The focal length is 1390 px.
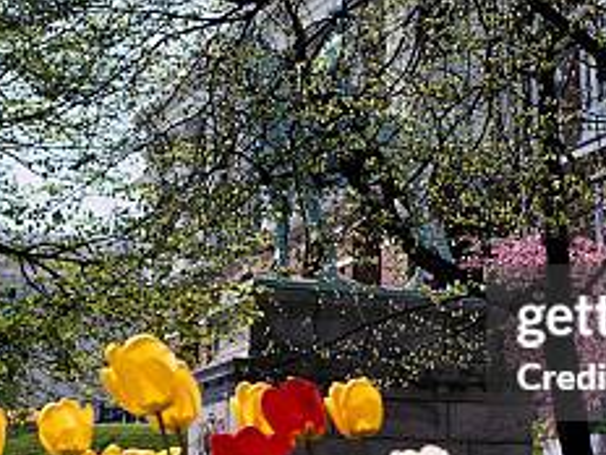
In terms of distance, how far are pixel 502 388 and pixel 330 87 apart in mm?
3529

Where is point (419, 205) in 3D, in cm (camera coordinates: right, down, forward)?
(108, -21, 1287)

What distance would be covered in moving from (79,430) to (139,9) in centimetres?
973

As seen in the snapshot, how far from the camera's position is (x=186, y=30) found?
445 inches

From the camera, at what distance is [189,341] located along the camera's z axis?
1154cm

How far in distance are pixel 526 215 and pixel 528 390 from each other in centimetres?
274

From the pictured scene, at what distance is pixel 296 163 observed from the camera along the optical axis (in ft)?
38.1

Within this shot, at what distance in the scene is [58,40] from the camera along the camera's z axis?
10966 millimetres

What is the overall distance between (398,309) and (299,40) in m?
2.62

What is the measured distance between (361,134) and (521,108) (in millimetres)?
1417

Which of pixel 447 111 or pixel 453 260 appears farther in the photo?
pixel 453 260

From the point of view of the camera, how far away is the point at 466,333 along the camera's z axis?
1300 centimetres

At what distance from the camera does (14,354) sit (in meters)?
11.4

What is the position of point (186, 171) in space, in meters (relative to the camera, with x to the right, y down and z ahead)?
(-1.06, -0.51, 12.67)

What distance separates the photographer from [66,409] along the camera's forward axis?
1784 millimetres

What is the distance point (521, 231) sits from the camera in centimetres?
1150

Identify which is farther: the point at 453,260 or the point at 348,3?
the point at 453,260

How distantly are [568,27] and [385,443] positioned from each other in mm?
4173

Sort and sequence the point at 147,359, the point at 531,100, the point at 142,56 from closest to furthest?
1. the point at 147,359
2. the point at 142,56
3. the point at 531,100

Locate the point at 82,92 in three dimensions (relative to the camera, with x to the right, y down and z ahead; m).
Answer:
(-1.78, -1.09, 11.24)

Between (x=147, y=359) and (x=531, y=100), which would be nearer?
(x=147, y=359)

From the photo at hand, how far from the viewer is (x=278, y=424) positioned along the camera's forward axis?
1.72 metres

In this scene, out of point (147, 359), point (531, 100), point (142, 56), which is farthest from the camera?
point (531, 100)
